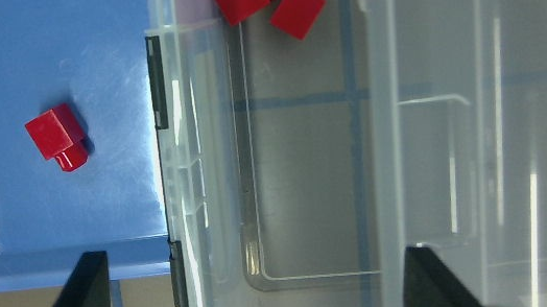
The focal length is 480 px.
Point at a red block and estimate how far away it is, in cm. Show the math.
Position in the image: (56, 133)
Edge pixels: (44, 113), (78, 168)
Span in pixels = sqrt((78 - 44)**2 + (168 - 113)**2) = 65 px
Actual span ~ 5.7 cm
Distance from the camera = focal length * actual span / span in pixels = 480 * 5.7 / 65 = 42.1 cm
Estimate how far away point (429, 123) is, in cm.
42.9
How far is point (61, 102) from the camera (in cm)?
44.9
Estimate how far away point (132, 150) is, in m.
0.450
